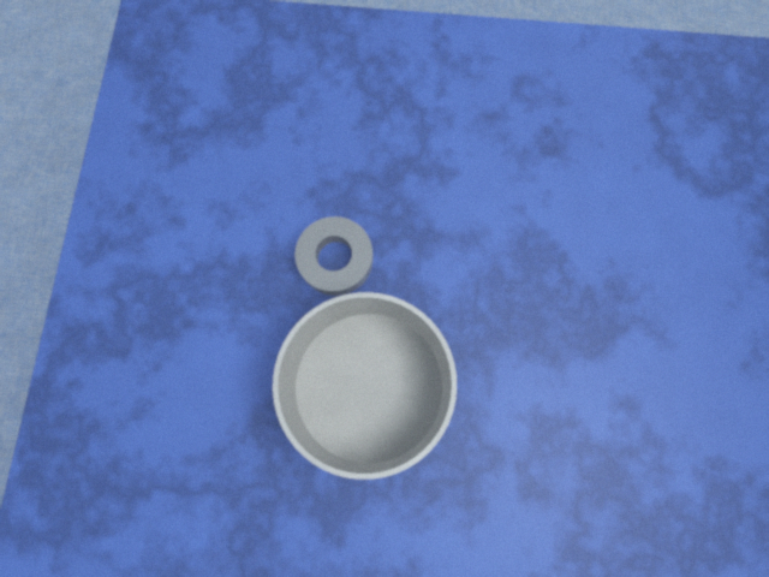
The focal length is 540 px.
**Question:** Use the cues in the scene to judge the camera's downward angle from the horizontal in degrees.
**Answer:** 77°

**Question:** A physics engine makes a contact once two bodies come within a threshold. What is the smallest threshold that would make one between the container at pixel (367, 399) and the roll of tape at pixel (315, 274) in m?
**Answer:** 0.02 m

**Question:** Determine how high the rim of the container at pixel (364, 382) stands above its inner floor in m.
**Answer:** 0.07 m

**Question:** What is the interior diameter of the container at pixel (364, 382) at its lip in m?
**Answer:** 0.12 m

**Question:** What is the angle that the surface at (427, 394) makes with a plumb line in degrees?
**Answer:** 90°

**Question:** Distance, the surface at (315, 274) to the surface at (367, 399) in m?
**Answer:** 0.11 m

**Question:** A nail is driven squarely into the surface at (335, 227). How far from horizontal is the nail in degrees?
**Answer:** 90°

